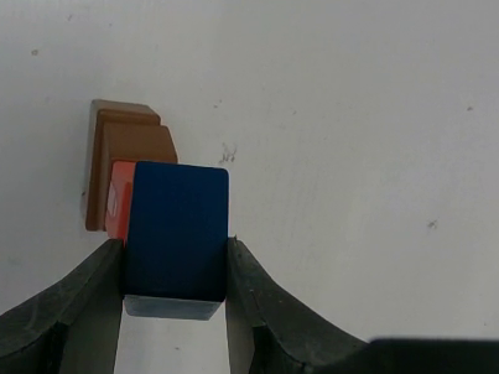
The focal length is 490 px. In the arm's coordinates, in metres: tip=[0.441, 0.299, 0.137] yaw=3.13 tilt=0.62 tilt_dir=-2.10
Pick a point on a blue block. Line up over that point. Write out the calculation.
Blue block: pixel (177, 232)
Going straight down, the gripper lands at: (173, 250)
Offset right in the picture ≈ -0.001 m
Offset up in the picture ≈ 0.008 m
Picture right, in the arm's axes = (cos(yaw), sin(yaw)) = (cos(3.13), sin(3.13)) = (-1.000, 0.012)
Picture up, in the arm's axes = (-sin(yaw), cos(yaw)) = (-0.012, -1.000)
Move = offset right × picture right + offset up × picture up = -0.001 × (-1.000, 0.012) + 0.008 × (-0.012, -1.000) = (0.001, -0.008) m
New position = tip + move = (0.441, 0.299) + (0.001, -0.008) = (0.442, 0.291) m
Distance to move = √(0.001² + (-0.008)²) = 0.008 m
Lined up before the move (within 0.02 m)? 0.008 < 0.02, so yes
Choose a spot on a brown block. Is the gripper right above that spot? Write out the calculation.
Brown block: pixel (105, 112)
Going straight down, the gripper lands at: (173, 250)
Offset right in the picture ≈ -0.005 m
Offset up in the picture ≈ 0.027 m
Picture right, in the arm's axes = (cos(yaw), sin(yaw)) = (cos(3.13), sin(3.13)) = (-1.000, 0.012)
Picture up, in the arm's axes = (-sin(yaw), cos(yaw)) = (-0.012, -1.000)
Move = offset right × picture right + offset up × picture up = -0.005 × (-1.000, 0.012) + 0.027 × (-0.012, -1.000) = (0.005, -0.027) m
New position = tip + move = (0.441, 0.299) + (0.005, -0.027) = (0.446, 0.272) m
Distance to move = √(0.005² + (-0.027)²) = 0.027 m
Lined up (within 0.02 m)? 0.027 ≥ 0.02, so no
